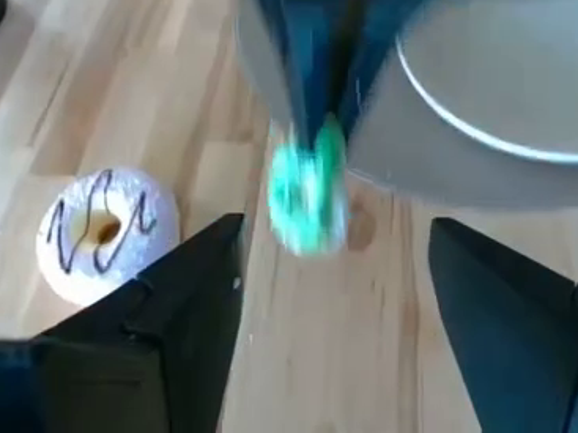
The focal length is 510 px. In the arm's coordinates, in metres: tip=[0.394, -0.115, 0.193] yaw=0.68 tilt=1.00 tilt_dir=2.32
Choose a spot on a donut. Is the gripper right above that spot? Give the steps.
Donut: pixel (111, 221)
Going straight down, the gripper lands at: (362, 413)
Gap right in the image ≈ -0.146 m
Gap up in the image ≈ 0.104 m
Image right, in the arm's axes = (cos(yaw), sin(yaw)) = (cos(0.68), sin(0.68)) = (0.778, 0.629)
Image up, in the arm's axes = (-sin(yaw), cos(yaw)) = (-0.629, 0.778)
Move = gap right × image right + gap up × image up = -0.146 × (0.778, 0.629) + 0.104 × (-0.629, 0.778) = (-0.179, -0.011) m
Goal = tip + move = (0.394, -0.115) + (-0.179, -0.011) = (0.215, -0.126) m
Length of the move = √((-0.179)² + (-0.011)²) = 0.179 m
Lined up (within 0.02 m)? 0.179 ≥ 0.02, so no
